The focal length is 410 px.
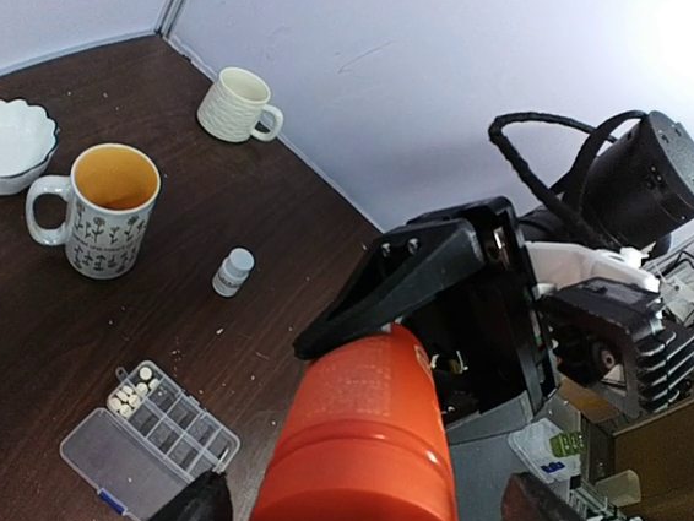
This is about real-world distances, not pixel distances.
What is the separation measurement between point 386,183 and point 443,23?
0.305m

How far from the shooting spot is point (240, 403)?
0.414 meters

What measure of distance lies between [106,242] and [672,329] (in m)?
0.407

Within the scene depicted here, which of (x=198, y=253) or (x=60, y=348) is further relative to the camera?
(x=198, y=253)

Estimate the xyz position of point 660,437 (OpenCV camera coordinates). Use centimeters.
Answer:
(213.7, 117.9, 206.6)

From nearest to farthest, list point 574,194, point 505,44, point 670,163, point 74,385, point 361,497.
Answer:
point 361,497
point 670,163
point 574,194
point 74,385
point 505,44

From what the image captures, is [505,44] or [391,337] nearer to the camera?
[391,337]

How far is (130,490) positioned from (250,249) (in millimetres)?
335

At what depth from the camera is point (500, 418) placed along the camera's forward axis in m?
0.161

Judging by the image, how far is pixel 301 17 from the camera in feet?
2.129

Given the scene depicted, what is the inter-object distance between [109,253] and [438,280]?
337 mm

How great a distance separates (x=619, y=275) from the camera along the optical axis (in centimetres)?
12.1

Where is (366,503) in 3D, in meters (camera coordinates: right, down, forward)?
(0.003, 0.047, 0.070)

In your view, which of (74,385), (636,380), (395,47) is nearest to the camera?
(636,380)

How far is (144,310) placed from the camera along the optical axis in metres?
0.407

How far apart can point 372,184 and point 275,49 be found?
12.50 inches

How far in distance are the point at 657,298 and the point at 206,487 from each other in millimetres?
134

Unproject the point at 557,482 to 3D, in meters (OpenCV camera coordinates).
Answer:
(0.393, 0.413, 0.625)

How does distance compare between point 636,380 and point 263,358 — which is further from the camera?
point 263,358

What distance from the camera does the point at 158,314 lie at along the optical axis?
415mm

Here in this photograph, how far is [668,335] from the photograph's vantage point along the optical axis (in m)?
0.089

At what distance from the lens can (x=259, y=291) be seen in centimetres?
51.2

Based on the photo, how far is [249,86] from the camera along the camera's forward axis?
62.6cm
